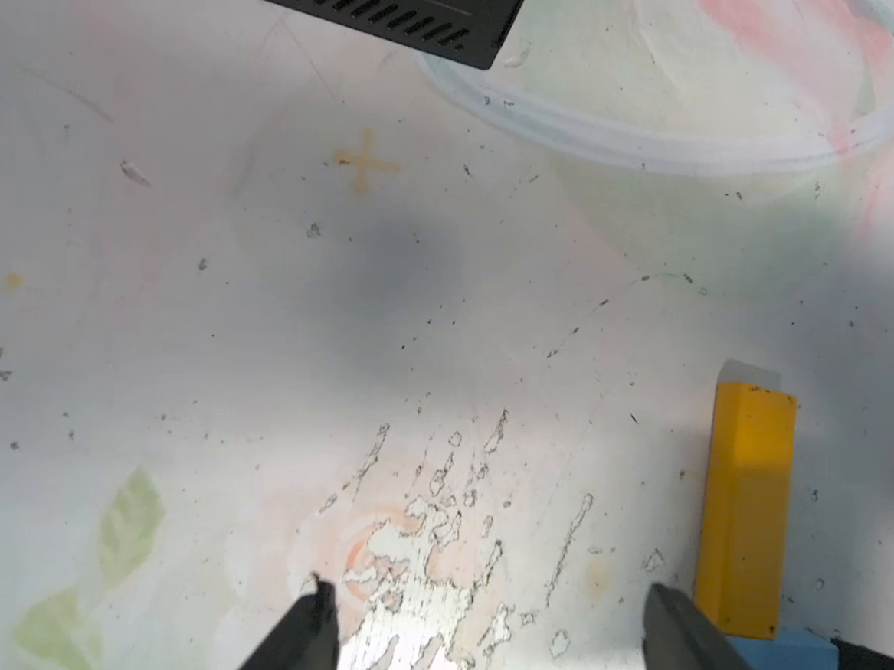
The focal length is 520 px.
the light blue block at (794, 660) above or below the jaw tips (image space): below
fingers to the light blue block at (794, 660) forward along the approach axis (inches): 2
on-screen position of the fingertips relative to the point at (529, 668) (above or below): above
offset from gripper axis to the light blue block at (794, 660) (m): 0.12 to the right, 0.12 down
